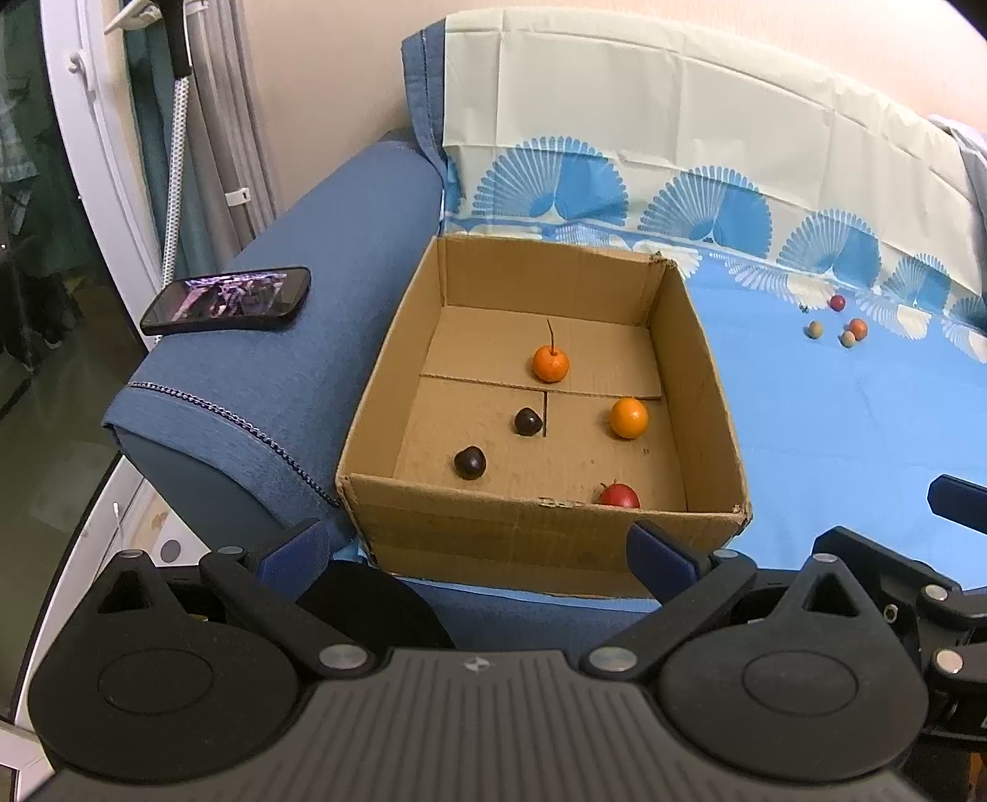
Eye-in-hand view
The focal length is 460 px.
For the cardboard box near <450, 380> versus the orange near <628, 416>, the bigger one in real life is the cardboard box.
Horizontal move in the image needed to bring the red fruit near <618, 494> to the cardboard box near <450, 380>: left.
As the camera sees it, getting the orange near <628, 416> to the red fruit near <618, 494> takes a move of 1.0 inches to the left, 2.5 inches down and 2.2 inches back.
